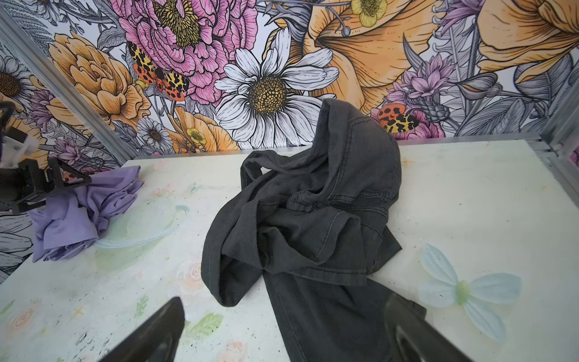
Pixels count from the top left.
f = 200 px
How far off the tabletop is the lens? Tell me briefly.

The lens's height over the tabletop is 12.4 in.

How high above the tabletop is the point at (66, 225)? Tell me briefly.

Relative to the tabletop, the height of the point at (66, 225) is 2.8 in.

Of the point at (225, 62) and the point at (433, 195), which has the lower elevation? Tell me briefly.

Of the point at (225, 62) and the point at (433, 195), the point at (433, 195) is lower.

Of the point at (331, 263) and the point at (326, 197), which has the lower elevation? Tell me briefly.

Of the point at (331, 263) and the point at (326, 197), the point at (331, 263) is lower.

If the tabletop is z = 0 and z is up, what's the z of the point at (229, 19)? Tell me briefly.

The point at (229, 19) is 10.8 in above the tabletop.

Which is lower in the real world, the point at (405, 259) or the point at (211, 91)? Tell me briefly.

The one that's lower is the point at (405, 259).

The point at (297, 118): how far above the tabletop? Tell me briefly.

Measured up from the tabletop, the point at (297, 118) is at 2.4 in.

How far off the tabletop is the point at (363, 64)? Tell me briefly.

Measured up from the tabletop, the point at (363, 64) is at 6.1 in.

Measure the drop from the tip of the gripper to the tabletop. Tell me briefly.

The fingertips are 8.5 in off the tabletop.

